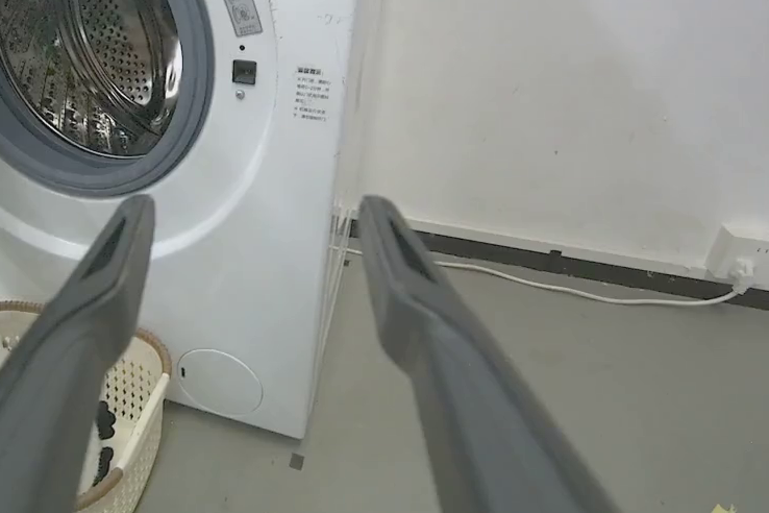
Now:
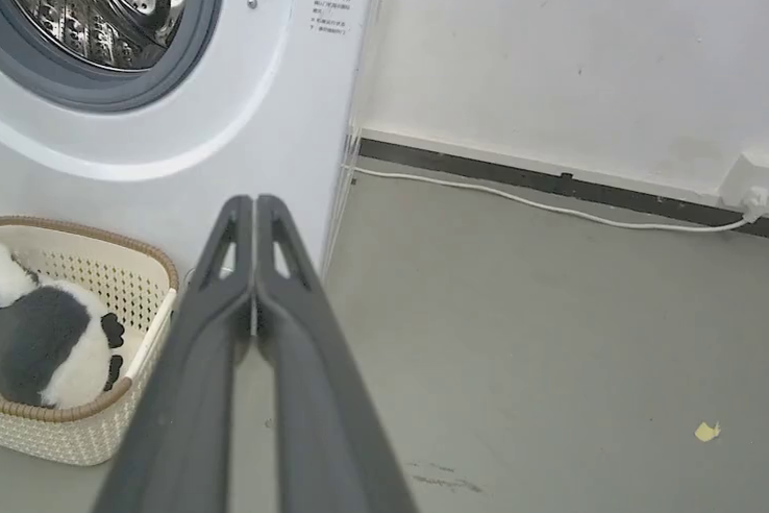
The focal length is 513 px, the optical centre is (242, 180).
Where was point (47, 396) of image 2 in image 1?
hidden
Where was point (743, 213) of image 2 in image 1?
[732, 284]
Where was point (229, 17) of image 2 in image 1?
[219, 107]
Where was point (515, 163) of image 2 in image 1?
[503, 241]
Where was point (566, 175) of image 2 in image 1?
[555, 252]
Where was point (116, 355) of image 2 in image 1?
[106, 446]
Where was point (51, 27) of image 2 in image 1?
[52, 118]
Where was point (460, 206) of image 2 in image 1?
[452, 286]
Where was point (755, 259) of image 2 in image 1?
[751, 330]
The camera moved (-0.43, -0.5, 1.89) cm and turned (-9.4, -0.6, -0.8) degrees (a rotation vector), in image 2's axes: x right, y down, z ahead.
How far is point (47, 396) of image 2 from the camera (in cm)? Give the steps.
Same point in image 1: hidden, so can't triangulate
Estimated depth ≈ 53.6 cm
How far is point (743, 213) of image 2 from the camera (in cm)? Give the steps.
Same point in image 1: (732, 284)
Lens distortion: too large to triangulate
Estimated depth ≈ 86.7 cm
